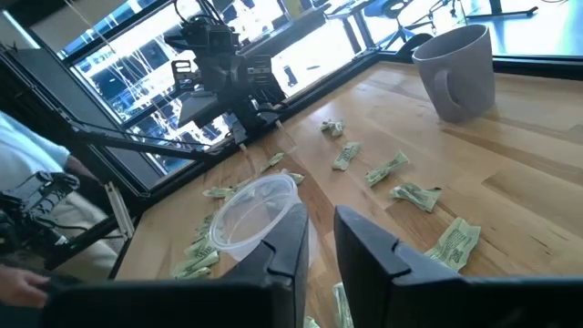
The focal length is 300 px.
the depth at the surface at (549, 218)?
[A] 0.447 meters
[B] 0.066 meters
[C] 0.125 meters
[D] 0.236 meters
=> [D] 0.236 meters
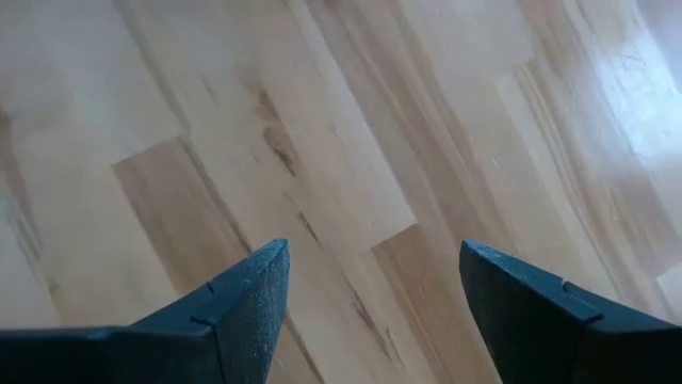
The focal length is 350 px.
the depth at the surface at (660, 179)?
[A] 0.121 meters
[B] 0.062 meters
[C] 0.237 meters
[D] 0.465 meters
=> [C] 0.237 meters
